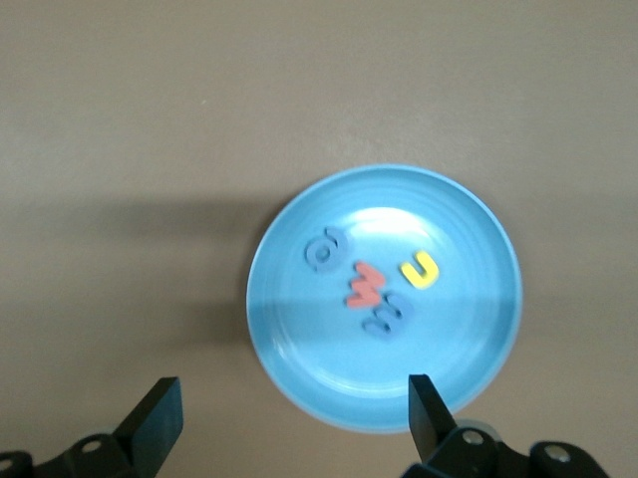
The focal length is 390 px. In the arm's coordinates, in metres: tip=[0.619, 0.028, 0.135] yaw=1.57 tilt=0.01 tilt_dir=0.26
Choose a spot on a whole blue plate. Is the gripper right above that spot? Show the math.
Whole blue plate: pixel (298, 328)
Spot straight below the gripper: (305, 298)
Gap right in the image ~ -0.005 m
Gap up in the image ~ -0.023 m
Image right, in the arm's axes = (cos(yaw), sin(yaw)) = (cos(1.57), sin(1.57)) = (0.001, 1.000)
Image up, in the arm's axes = (-sin(yaw), cos(yaw)) = (-1.000, 0.001)
Move = gap right * image right + gap up * image up = -0.005 * (0.001, 1.000) + (-0.023) * (-1.000, 0.001) = (0.023, -0.005) m
Goal = tip + move = (0.619, 0.028) + (0.023, -0.005) = (0.642, 0.023) m
Distance to move = sqrt(0.023**2 + (-0.005)**2) = 0.024 m
Lined up (within 0.02 m)? 0.024 >= 0.02, so no
